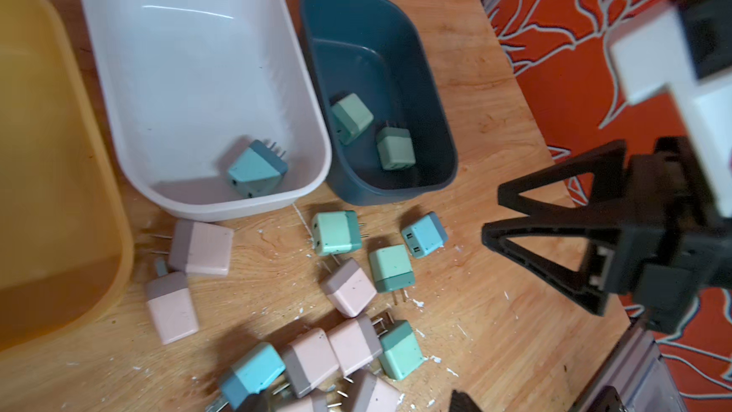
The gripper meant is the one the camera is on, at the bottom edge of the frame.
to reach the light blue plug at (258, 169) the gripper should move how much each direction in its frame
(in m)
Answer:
0.091 m to the left, 0.026 m up and 0.210 m forward.
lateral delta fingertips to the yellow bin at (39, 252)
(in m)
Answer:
0.235 m to the left or so.
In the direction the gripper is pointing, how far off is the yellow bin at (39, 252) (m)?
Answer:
0.124 m more.
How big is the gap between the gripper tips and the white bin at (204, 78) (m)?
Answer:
Close to 0.335 m.
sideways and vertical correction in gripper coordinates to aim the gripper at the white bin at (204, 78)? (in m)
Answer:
Shift 0.157 m to the left and 0.100 m up.
